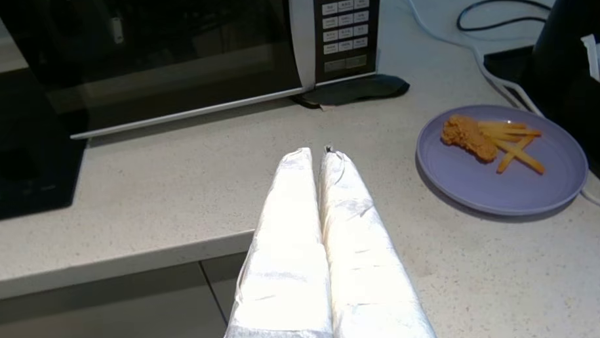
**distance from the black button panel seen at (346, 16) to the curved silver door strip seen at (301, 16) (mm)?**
73 mm

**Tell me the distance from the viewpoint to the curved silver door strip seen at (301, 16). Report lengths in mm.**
558 mm, roughly.

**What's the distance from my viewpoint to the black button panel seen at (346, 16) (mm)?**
Its depth is about 596 mm.

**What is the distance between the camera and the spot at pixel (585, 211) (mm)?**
That's 511 mm.

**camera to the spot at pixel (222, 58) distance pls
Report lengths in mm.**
About 602 mm.

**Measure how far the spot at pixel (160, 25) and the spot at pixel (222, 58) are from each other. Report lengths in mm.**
They're about 94 mm apart.

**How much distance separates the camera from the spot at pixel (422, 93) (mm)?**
It's 674 mm away.

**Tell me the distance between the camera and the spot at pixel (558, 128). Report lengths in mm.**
587 mm, roughly.

